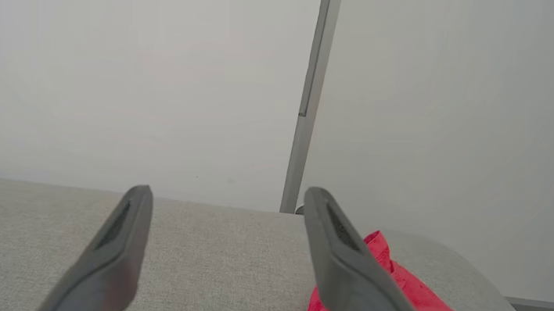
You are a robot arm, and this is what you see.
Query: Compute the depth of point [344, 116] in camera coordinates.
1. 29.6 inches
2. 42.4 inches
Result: 1
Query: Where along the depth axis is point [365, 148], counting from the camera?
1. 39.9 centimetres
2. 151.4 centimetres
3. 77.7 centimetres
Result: 3
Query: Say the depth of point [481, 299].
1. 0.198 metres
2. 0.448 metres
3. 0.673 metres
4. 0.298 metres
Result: 2
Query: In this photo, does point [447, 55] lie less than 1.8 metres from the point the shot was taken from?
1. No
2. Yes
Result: 2
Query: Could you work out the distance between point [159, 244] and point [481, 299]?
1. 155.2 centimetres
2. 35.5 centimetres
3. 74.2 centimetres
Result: 2
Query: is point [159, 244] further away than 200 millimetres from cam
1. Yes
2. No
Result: 1
